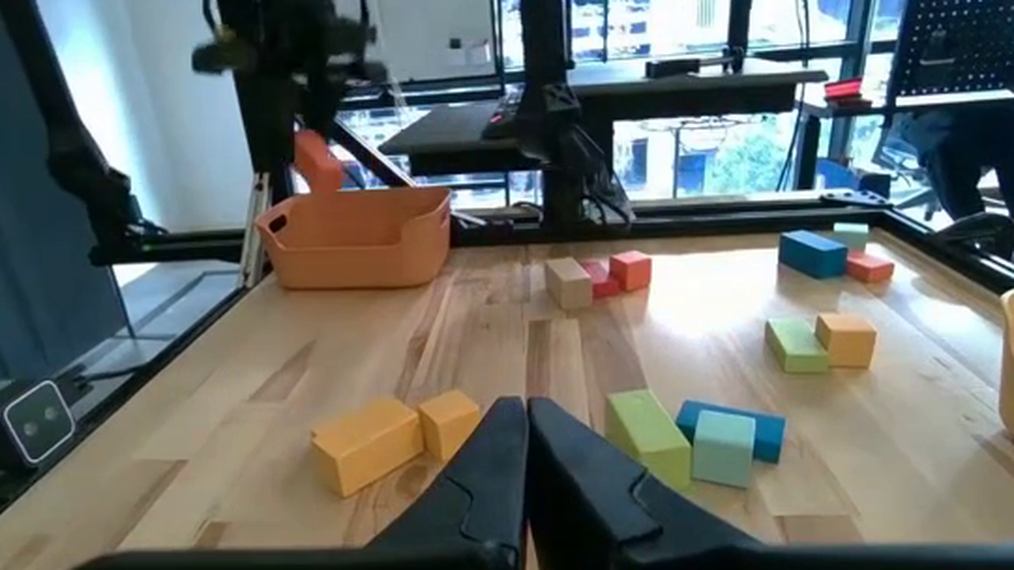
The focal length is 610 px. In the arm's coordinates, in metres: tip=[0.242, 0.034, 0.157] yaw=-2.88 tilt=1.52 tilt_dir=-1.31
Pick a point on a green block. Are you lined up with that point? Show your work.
Green block: at (645, 435)
Going straight down, the gripper lands: below the image
Gap right in the image ≈ 0.074 m
Gap up in the image ≈ 0.187 m
Image right, in the arm's axes = (cos(yaw), sin(yaw)) = (cos(-2.88), sin(-2.88)) = (-0.966, -0.259)
Image up, in the arm's axes = (-sin(yaw), cos(yaw)) = (0.259, -0.966)
Move = gap right * image right + gap up * image up = 0.074 * (-0.966, -0.259) + 0.187 * (0.259, -0.966) = (-0.023, -0.200) m
Goal = tip + move = (0.242, 0.034) + (-0.023, -0.200) = (0.219, -0.166) m
Length of the move = sqrt((-0.023)^2 + (-0.200)^2) = 0.201 m
Lined up (within 0.02 m)? 0.201 >= 0.02, so no
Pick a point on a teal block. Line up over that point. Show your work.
Teal block: at (726, 432)
Going straight down, the gripper lands: below the image
Gap right in the image ≈ 0.119 m
Gap up in the image ≈ 0.188 m
Image right, in the arm's axes = (cos(yaw), sin(yaw)) = (cos(-2.88), sin(-2.88)) = (-0.966, -0.259)
Image up, in the arm's axes = (-sin(yaw), cos(yaw)) = (0.259, -0.966)
Move = gap right * image right + gap up * image up = 0.119 * (-0.966, -0.259) + 0.188 * (0.259, -0.966) = (-0.066, -0.212) m
Goal = tip + move = (0.242, 0.034) + (-0.066, -0.212) = (0.176, -0.178) m
Length of the move = sqrt((-0.066)^2 + (-0.212)^2) = 0.222 m
Lined up before moving (within 0.02 m)? 0.222 >= 0.02, so no
